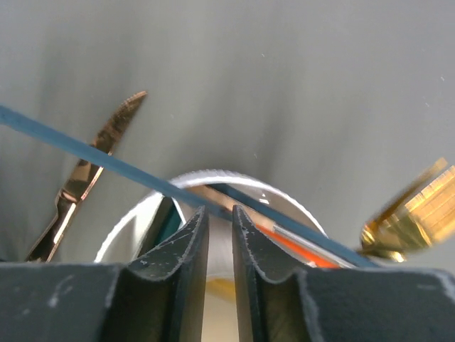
In the approach direction, what's the distance between the fingertips and the bronze utensil at column 79, row 185, in inches?

about 2.5 inches

The bronze utensil at column 79, row 185 is on the left or the right of the end effector?

left

